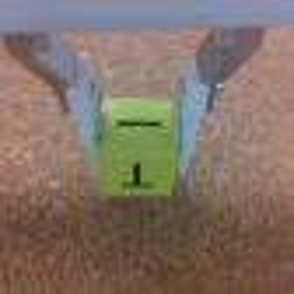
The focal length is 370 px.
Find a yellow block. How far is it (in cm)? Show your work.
Location: (138, 152)
Edge pixels: (99, 147), (176, 147)
Size in the image = 176 - 99 = 77 px
Real size ≈ 3.6 cm
Distance from the camera = focal length · real size / size in the image = 370 · 3.6 / 77 = 17.3 cm
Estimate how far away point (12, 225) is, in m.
0.190
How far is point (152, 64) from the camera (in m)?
0.277
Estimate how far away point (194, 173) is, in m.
0.221
